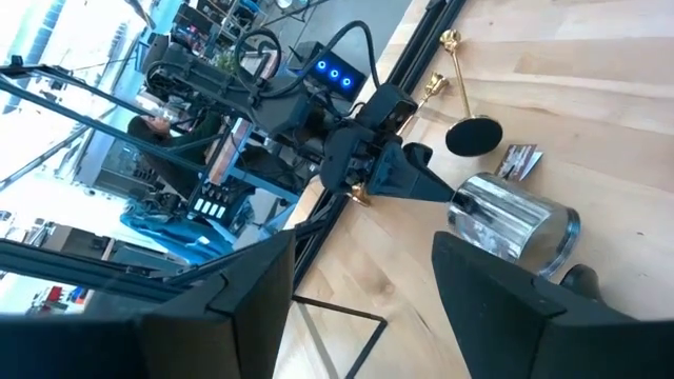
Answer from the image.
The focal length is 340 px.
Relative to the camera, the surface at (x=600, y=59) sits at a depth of 36.6 cm.
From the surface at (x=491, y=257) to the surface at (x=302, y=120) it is 29.8 cm.
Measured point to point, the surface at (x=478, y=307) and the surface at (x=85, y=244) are 526.2 cm apart.
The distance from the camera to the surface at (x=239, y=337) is 6.1 cm.
